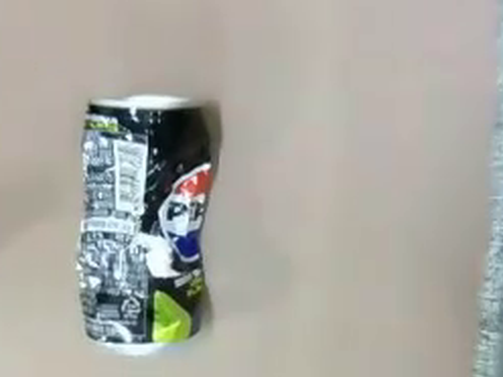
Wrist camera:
The image puts the table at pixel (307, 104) at a depth of thirty centimetres.
The crushed dark multicoloured can sits thirty-one centimetres from the camera.
The longest visible dimension of the crushed dark multicoloured can is eleven centimetres.
For the crushed dark multicoloured can, the width is five centimetres.
